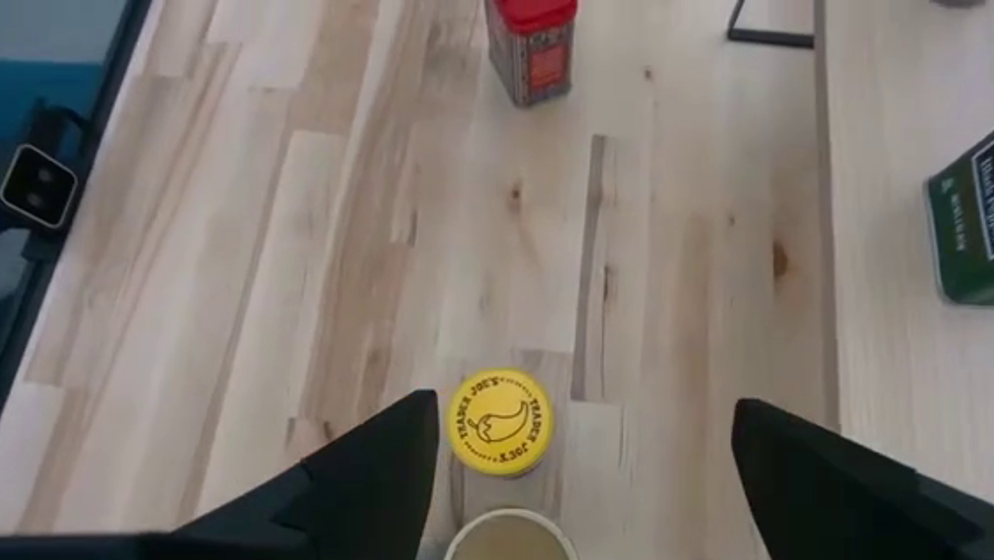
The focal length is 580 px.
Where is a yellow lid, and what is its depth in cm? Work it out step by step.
Location: (500, 414)
Edge pixels: (499, 370), (499, 474)
Size in the image = 474 - 370 = 104 px
Physical size ~ 4.6 cm
Depth = focal length * physical size / size in the image = 580 * 4.6 / 104 = 25.7 cm
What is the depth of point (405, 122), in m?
0.43
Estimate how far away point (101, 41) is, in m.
0.45
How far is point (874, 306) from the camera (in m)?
0.23
